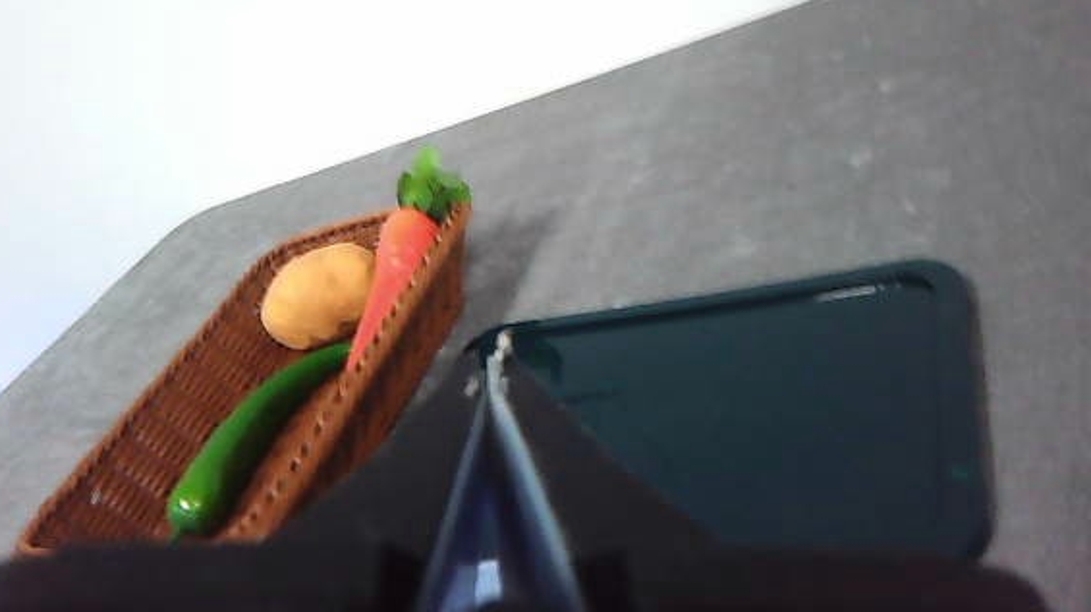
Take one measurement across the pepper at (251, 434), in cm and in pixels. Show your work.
Physical size ~ 2.9 cm
Opposite edges: (229, 417), (267, 446)
Size in the image = sqrt((267 - 229)**2 + (446 - 417)**2) = 48 px
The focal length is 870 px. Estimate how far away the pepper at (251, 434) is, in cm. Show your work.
Depth = focal length * physical size / size in the image = 870 * 2.9 / 48 = 52.6 cm
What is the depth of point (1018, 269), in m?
0.372
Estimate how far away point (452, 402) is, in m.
0.110
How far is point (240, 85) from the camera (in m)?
0.985
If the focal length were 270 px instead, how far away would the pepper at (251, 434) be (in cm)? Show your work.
Depth = focal length * physical size / size in the image = 270 * 2.9 / 48 = 16.3 cm
